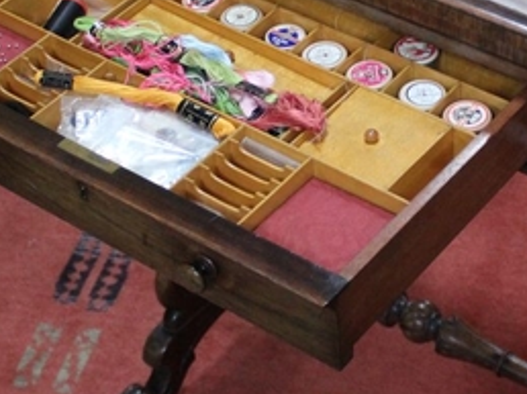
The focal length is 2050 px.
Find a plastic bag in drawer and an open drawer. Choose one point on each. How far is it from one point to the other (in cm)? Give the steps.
Plastic bag in drawer: at (135, 135), depth ≈ 138.2 cm
Open drawer: at (240, 172), depth ≈ 135.7 cm
Gap across the image ≈ 7.6 cm
Depth gap = 138.2 - 135.7 = 2.5 cm
Total distance = √(gap across the image² + depth gap²) = √(7.6² + 2.5²) = 8.0 cm
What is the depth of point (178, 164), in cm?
136.5
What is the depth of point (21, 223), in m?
2.103
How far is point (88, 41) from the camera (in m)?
1.441
